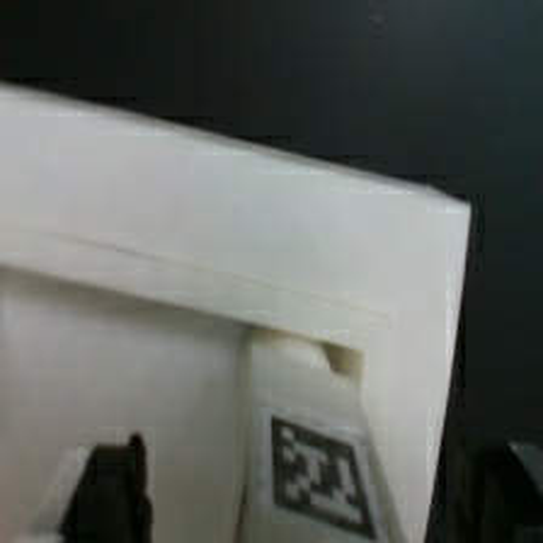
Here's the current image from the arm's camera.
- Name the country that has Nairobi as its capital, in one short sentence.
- Nairobi is the capital of Kenya.
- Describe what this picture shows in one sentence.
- A close-up, slightly blurry view shows the corner of a white frame-like object on a dark surface, with a pale block bearing a black-and-white square marker inside the corner and dark gripper fingertips at the lower edges.
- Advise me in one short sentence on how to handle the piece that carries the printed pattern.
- Grip it by its sides and lift it gently, keeping the printed pattern uncovered and clear of the surrounding rim.
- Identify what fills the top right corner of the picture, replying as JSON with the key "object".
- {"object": "dark, plain surface"}
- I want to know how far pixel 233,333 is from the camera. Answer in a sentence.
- It's about 133 millimeters away.
